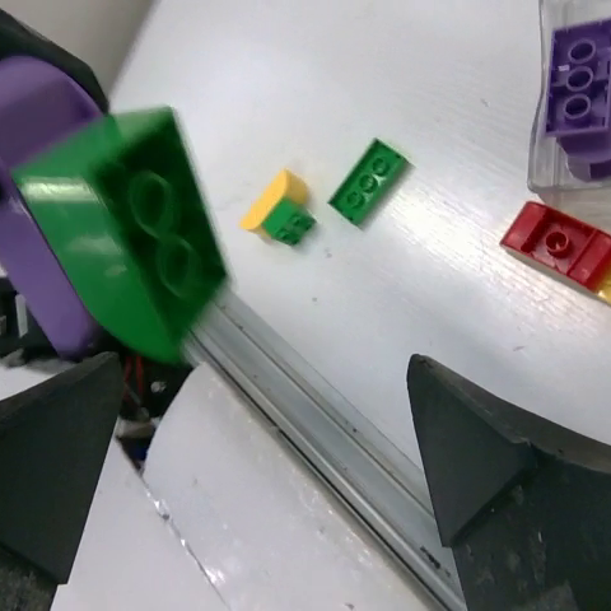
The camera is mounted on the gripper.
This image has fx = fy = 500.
Seen from the wrist camera, if a straight sideways move brings the gripper against the purple lego located at (x=583, y=50), which side of the purple lego located at (x=583, y=50), left or right, gets touched?
A. left B. right
Answer: A
If an editor dragged the two together until they overlapped, respecting occlusion by depth, which of the green lego located at (x=289, y=222) or the purple lego located at (x=583, y=50) would stay fully visible?
A. the purple lego B. the green lego
Answer: A
From the camera's viewpoint, should the green block located at (x=113, y=197) be moved left or right to close the sideways gap to the green lego located at (x=289, y=222)?
A. right B. left
Answer: A
If the two were slid sideways, each keeping its distance from the camera, until they overlapped in the picture, which of the green block located at (x=113, y=197) or the purple lego located at (x=583, y=50) would be partly hidden?
A. the green block B. the purple lego
Answer: B
Quick one, camera's view: which side of the purple lego located at (x=583, y=50) is farther from the gripper, left or right?
A. left B. right
Answer: B
